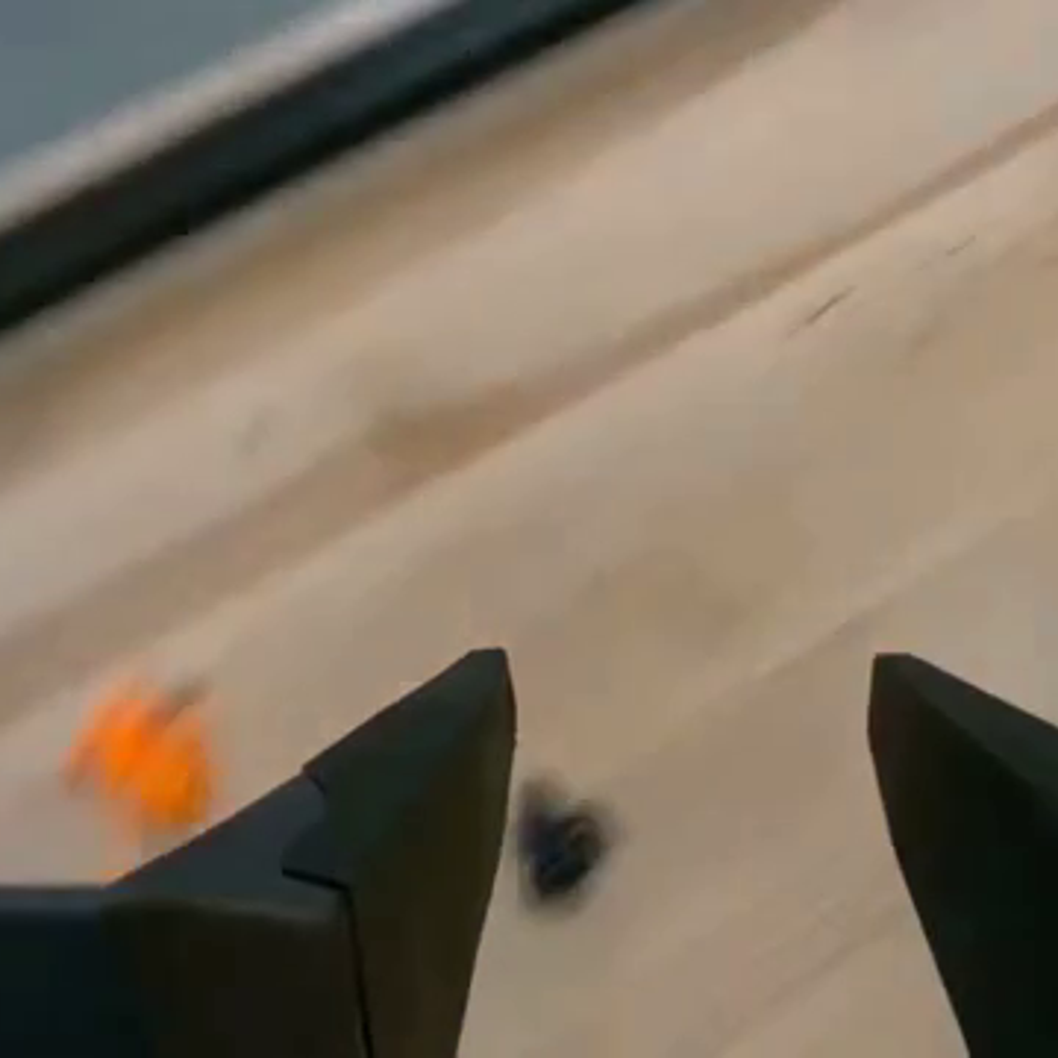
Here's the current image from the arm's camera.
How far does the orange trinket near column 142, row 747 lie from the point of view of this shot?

about 235 mm

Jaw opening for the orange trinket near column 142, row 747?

about 35 mm

